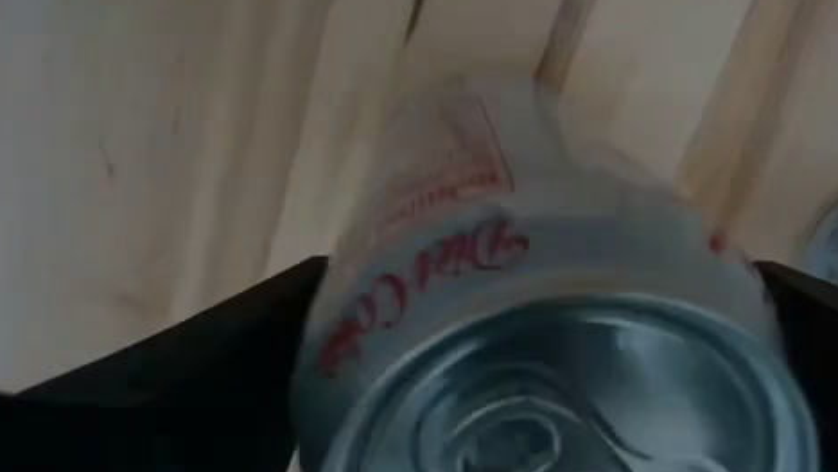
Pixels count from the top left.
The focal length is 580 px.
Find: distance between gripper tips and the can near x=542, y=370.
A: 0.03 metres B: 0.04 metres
B: 0.04 metres
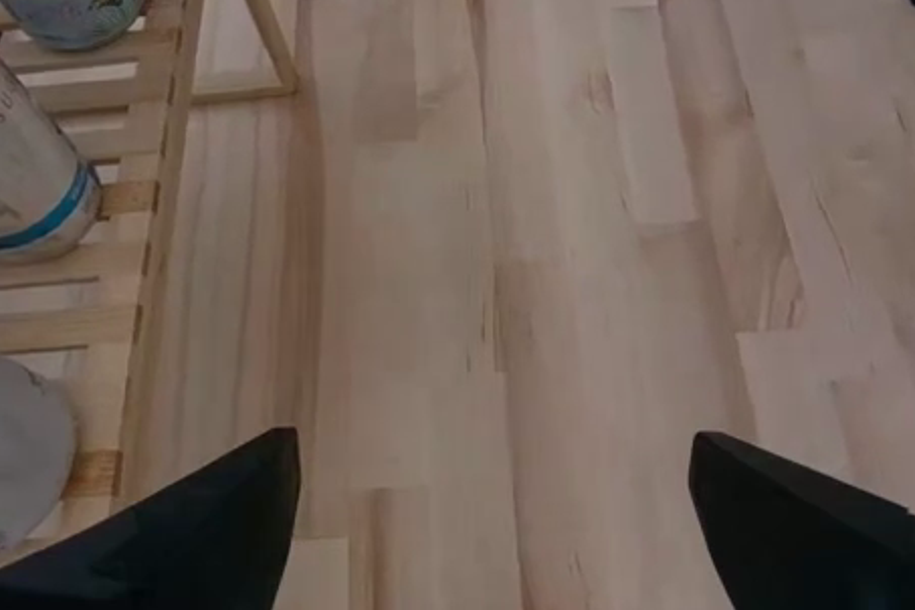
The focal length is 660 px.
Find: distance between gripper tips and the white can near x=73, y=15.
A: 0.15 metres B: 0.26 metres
B: 0.26 metres
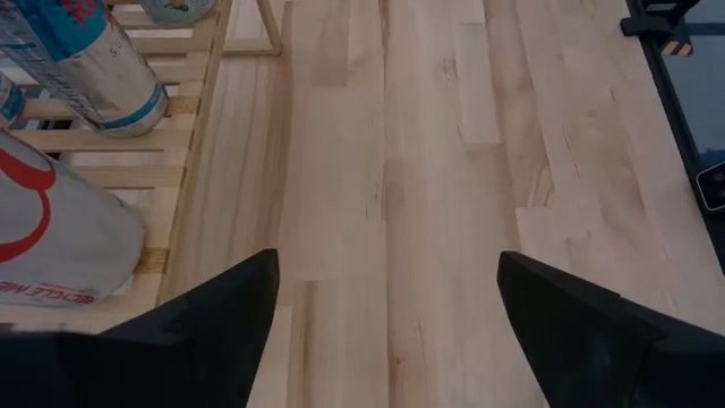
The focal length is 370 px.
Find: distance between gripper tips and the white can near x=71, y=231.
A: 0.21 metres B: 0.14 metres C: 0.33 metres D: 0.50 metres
B: 0.14 metres
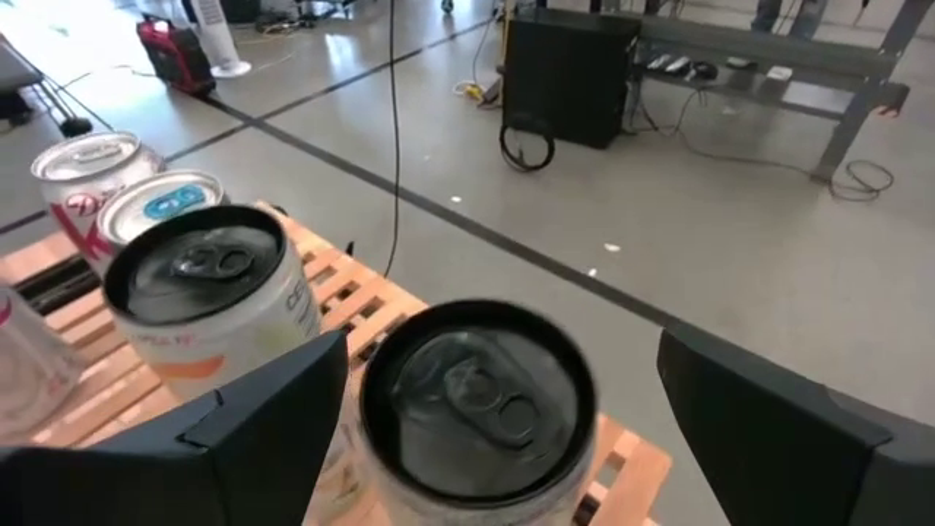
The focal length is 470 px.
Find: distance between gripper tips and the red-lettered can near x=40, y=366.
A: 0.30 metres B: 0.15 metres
A: 0.30 metres
